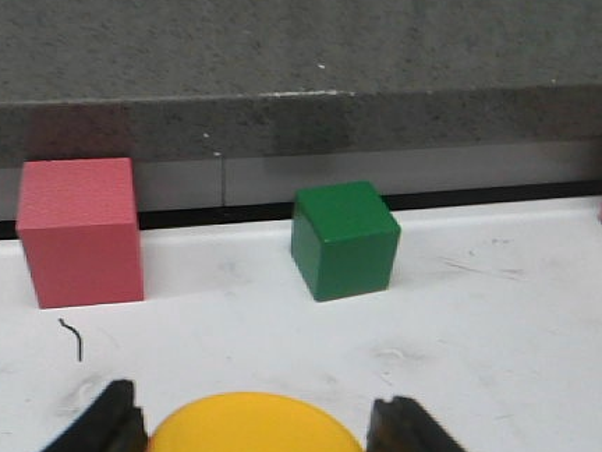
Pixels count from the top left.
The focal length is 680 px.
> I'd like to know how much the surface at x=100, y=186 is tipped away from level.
About 2 degrees
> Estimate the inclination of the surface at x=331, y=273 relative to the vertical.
About 1 degree
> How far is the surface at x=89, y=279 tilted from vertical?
About 1 degree
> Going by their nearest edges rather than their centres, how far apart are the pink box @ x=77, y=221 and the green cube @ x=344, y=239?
About 9.2cm
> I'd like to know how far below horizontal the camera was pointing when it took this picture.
About 39 degrees
